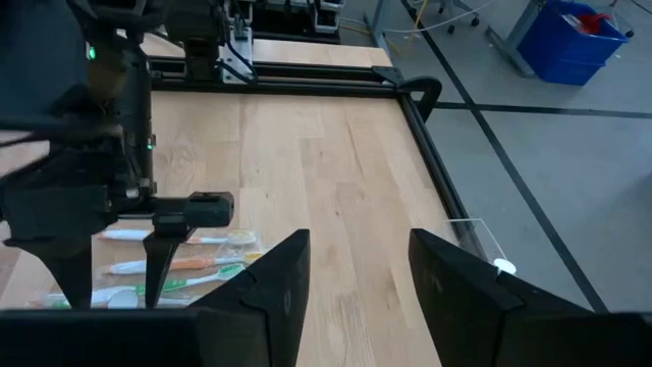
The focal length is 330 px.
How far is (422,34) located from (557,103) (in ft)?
3.853

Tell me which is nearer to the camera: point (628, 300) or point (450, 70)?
point (628, 300)

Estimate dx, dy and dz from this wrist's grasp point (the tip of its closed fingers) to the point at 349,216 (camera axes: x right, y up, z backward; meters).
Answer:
(0.021, -0.025, -0.352)

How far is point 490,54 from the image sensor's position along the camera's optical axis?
2707 millimetres

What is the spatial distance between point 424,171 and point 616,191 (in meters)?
2.055

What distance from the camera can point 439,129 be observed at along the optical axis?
77.92 inches

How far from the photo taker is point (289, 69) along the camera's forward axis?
0.620 metres

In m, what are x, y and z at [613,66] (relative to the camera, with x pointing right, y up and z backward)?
(2.572, 1.068, -2.924)

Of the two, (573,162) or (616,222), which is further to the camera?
(573,162)

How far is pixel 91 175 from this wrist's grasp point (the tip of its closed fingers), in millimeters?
174

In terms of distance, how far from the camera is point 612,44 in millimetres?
2339

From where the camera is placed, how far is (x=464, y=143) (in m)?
1.944

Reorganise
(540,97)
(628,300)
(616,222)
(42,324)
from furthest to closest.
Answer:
(540,97)
(616,222)
(628,300)
(42,324)

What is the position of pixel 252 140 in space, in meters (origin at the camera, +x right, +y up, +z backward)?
(-0.119, 0.072, -0.520)

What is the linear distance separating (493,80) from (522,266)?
1.565 m

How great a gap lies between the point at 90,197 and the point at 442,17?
10.977 feet

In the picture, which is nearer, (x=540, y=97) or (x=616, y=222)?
(x=616, y=222)

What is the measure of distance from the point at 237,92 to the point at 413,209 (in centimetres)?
36.2

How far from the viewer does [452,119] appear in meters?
2.068

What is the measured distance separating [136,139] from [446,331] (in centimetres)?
24.2

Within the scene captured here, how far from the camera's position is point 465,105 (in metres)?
2.189

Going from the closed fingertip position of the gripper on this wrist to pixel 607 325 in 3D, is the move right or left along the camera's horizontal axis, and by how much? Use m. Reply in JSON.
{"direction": "right", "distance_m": 0.023}

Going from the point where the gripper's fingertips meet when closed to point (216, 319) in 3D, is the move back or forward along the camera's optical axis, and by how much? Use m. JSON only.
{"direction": "back", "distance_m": 0.071}

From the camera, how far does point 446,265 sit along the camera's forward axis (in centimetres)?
7.8

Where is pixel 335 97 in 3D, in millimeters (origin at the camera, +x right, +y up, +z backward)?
(15, 167, -622)

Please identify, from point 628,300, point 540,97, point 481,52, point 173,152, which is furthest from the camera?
point 481,52

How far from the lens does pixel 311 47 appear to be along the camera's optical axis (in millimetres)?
701
